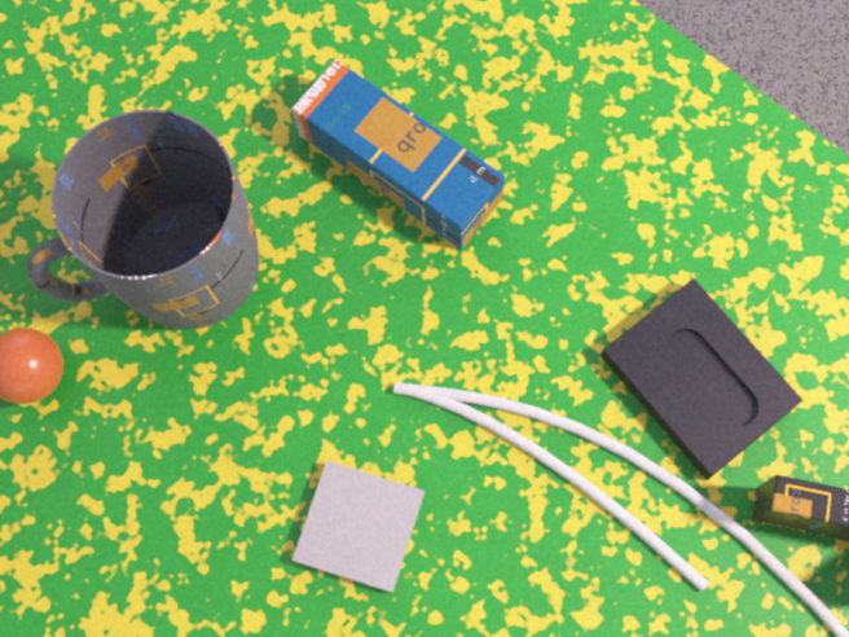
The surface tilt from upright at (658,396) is 90°.
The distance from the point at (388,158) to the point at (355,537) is 7.9 inches.
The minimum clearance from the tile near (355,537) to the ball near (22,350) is 5.8 inches.
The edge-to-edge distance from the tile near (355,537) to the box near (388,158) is 5.3 inches.
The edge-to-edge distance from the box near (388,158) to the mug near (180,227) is 2.2 inches.
